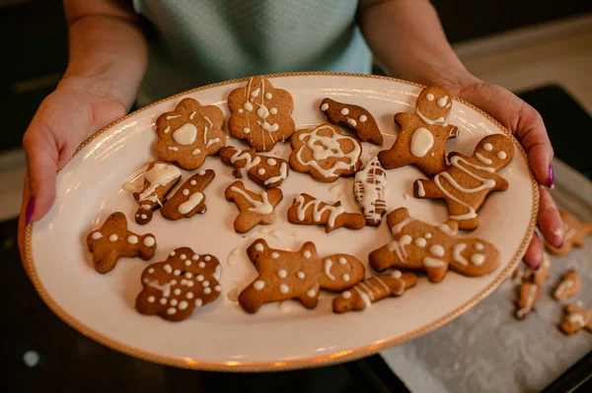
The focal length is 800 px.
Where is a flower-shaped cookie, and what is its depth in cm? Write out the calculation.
Location: (260, 114)
Endpoints: (247, 83), (275, 143)
Size in pixels = √((275 − 247)² + (143 − 83)²) = 66 px
Actual size ≈ 5.2 cm
Distance = focal length × actual size ÷ size in pixels = 800 × 5.2 ÷ 66 = 63.0 cm
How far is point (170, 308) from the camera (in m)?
0.522
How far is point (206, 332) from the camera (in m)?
0.514
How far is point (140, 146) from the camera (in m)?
0.610
